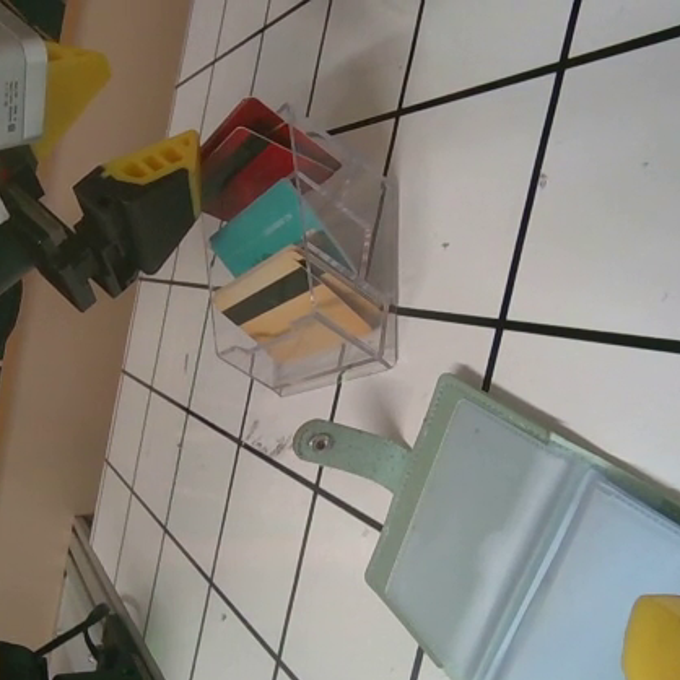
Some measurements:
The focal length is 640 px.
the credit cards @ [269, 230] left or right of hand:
Left.
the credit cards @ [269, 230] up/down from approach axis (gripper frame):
Up by 0.5cm.
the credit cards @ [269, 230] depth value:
31.6cm.
